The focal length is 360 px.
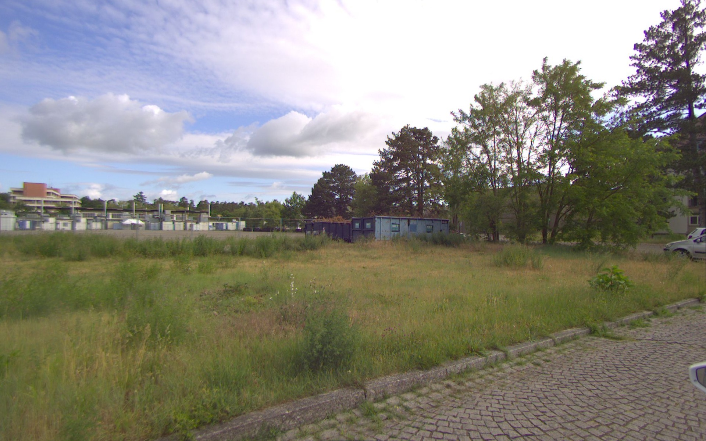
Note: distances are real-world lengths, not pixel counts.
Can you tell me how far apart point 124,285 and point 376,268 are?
6944 millimetres

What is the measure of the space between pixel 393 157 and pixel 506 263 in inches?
2082

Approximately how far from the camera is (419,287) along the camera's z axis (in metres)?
8.46

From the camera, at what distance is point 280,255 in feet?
46.0

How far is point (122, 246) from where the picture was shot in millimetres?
13639

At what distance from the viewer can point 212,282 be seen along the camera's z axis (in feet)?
28.2

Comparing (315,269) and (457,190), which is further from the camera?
(457,190)

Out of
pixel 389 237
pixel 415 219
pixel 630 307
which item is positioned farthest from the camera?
pixel 415 219

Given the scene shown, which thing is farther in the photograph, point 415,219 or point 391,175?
point 391,175

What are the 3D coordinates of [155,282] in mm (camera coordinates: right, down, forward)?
(-4167, 1194, 7533)

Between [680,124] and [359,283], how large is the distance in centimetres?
3284

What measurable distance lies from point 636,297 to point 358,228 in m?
16.5

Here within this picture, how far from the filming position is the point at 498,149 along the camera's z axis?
23.6 meters

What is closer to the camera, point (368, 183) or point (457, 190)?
point (457, 190)

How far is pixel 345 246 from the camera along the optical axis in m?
18.2

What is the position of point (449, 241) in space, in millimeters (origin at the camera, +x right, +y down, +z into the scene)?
(5470, 1019, 21113)

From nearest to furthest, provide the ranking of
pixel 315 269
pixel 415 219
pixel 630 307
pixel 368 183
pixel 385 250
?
pixel 630 307, pixel 315 269, pixel 385 250, pixel 415 219, pixel 368 183

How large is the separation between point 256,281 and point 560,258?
11.9 meters

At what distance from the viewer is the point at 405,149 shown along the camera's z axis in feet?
200

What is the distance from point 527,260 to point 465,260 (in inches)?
85.0

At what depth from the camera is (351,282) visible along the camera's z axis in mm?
8351

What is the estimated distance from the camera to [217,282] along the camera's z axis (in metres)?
8.72

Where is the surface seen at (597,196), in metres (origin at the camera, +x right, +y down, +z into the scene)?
(11.41, -1.22, 17.08)
